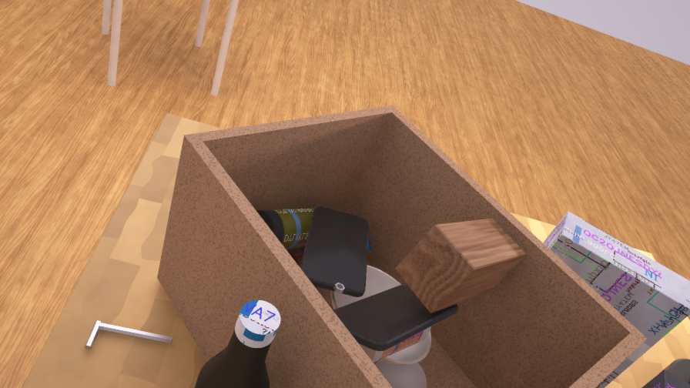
### Report the depth value at the phone @ (336, 251).
62.4 cm

### Is distance camera to the block @ (458, 262) smaller than 100 cm?
yes

### Where along the depth axis is the surface at (468, 301), counting from the camera?
69.1 cm

### For this image, determine the depth of the surface at (356, 132).
70.4 cm

### Nearer to camera: the hex key @ (122, 331), or the surface at (681, 262)?
the hex key @ (122, 331)

